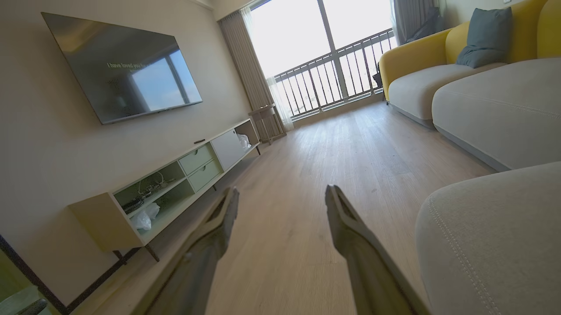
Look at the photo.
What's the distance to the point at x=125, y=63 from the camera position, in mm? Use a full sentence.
The estimated depth of the point at x=125, y=63 from the camera is 1624 mm.
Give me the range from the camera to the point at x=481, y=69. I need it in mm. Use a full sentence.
Relative to the camera, the point at x=481, y=69 sits at a depth of 1231 mm.
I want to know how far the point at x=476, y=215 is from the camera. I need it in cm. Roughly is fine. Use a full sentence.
The distance from the camera to the point at x=476, y=215 is 34 cm.
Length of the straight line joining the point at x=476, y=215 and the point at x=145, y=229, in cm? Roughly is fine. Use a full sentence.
As the crow flies, the point at x=476, y=215 to the point at x=145, y=229 is 149 cm.
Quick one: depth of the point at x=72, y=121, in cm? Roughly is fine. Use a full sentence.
The point at x=72, y=121 lies at roughly 130 cm from the camera.
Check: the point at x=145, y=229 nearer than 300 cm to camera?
Yes.
